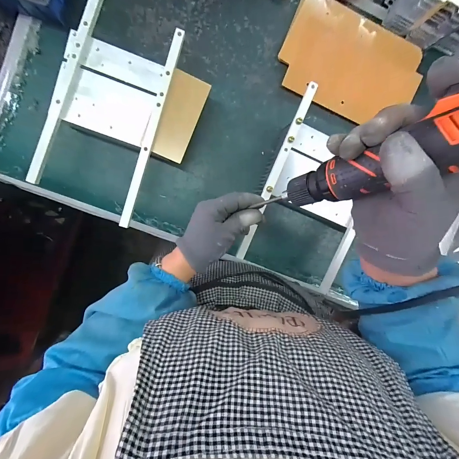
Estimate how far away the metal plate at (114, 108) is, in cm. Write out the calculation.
Opposite edges: (74, 95), (148, 122)
True span ≈ 11.3 cm
Span in pixels = √((148 − 74)² + (122 − 95)²) = 79 px
Focal length ≈ 250 px
Distance = focal length × true span / span in pixels = 250 × 11.3 / 79 = 35.8 cm
